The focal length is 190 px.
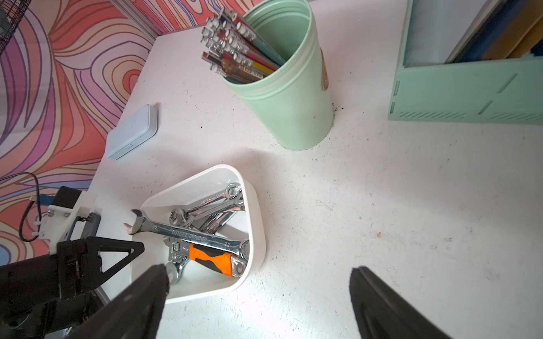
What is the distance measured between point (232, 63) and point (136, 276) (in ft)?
1.19

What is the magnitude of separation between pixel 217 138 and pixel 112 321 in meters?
0.36

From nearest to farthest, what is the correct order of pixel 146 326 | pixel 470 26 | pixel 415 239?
pixel 146 326, pixel 470 26, pixel 415 239

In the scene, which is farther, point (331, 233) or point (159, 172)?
point (159, 172)

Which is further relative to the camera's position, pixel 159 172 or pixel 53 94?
pixel 53 94

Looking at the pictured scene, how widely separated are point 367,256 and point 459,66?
0.20 metres

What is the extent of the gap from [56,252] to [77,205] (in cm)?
6.4

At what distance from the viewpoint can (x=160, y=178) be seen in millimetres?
456

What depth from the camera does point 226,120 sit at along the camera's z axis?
0.41 metres

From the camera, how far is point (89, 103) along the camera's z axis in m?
0.60

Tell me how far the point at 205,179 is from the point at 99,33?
2.126 ft

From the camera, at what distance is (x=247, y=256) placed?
0.947ft

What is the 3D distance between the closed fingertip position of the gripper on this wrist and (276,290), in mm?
207

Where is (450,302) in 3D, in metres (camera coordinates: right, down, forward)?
(0.190, 0.127, 0.193)

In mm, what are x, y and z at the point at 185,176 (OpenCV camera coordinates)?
(-174, 16, 421)

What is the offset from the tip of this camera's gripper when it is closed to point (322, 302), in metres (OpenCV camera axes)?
(0.074, 0.106, 0.145)

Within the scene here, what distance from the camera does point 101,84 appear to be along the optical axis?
2.030 feet

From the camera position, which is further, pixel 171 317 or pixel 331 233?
pixel 171 317

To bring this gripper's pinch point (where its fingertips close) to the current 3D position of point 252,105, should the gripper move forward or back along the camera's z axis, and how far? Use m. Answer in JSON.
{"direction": "forward", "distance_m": 0.121}

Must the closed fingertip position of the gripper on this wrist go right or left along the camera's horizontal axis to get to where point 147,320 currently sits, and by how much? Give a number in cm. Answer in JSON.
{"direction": "left", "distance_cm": 5.0}

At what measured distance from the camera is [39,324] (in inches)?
14.63

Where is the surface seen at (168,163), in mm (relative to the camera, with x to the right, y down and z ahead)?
(-231, -13, 460)

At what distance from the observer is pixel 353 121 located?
0.948ft

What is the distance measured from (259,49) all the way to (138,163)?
1.538ft

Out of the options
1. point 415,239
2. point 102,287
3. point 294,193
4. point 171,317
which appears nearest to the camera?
point 415,239

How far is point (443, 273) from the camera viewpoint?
0.20m

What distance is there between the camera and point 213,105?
446 mm
